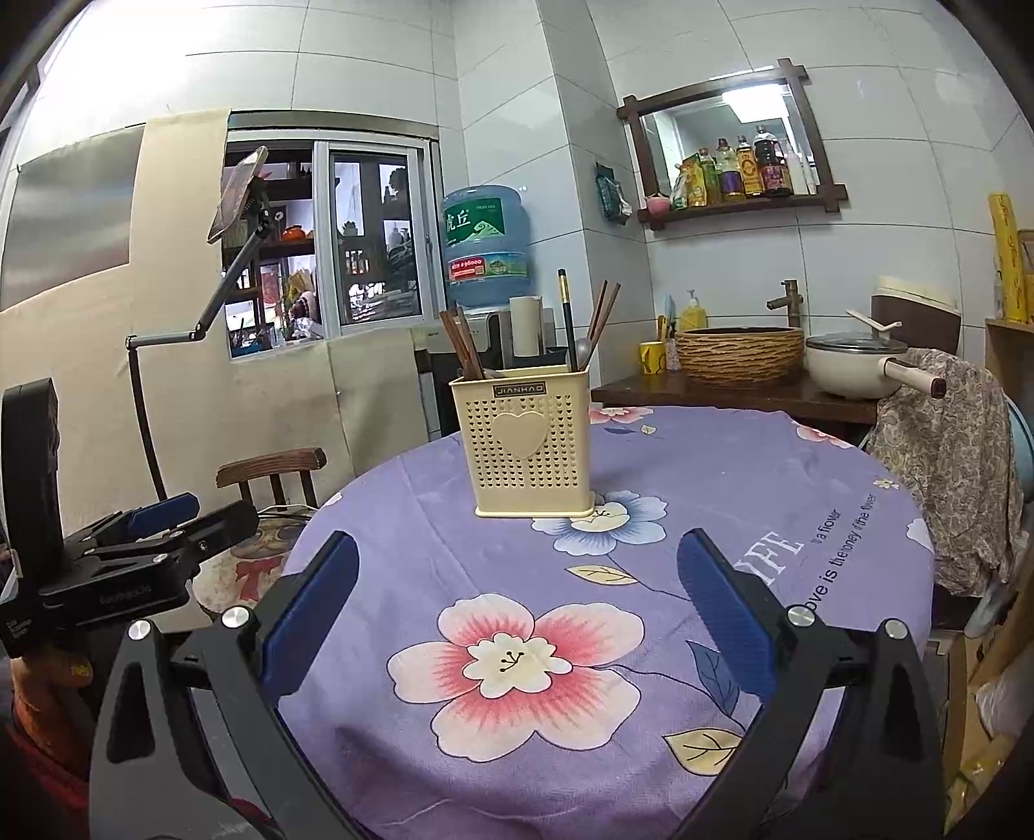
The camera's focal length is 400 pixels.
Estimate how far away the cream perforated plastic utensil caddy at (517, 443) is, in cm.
42.6
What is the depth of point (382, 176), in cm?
121.6
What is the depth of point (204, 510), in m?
0.840
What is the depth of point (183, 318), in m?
0.769
